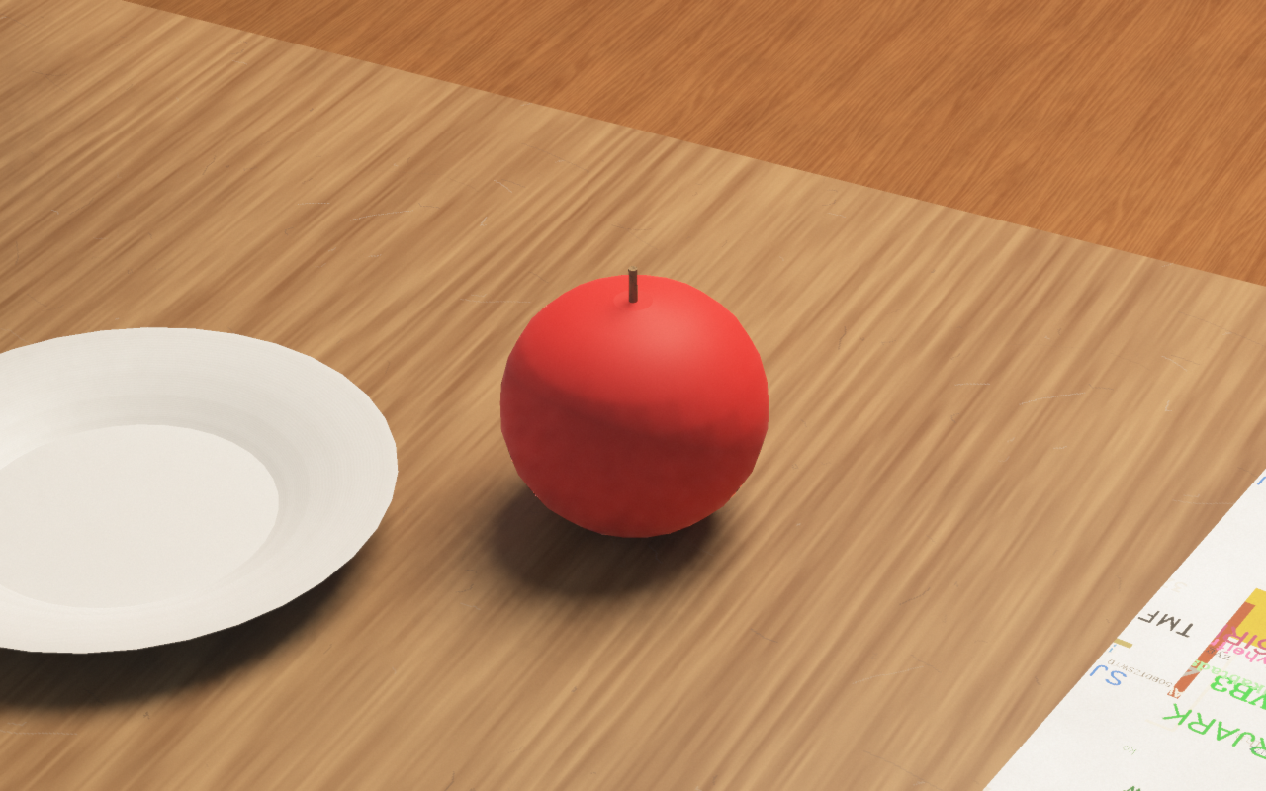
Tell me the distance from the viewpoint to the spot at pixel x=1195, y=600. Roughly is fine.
813 mm
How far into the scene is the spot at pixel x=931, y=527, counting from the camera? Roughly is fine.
857 mm
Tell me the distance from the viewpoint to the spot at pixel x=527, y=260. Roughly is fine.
979 mm
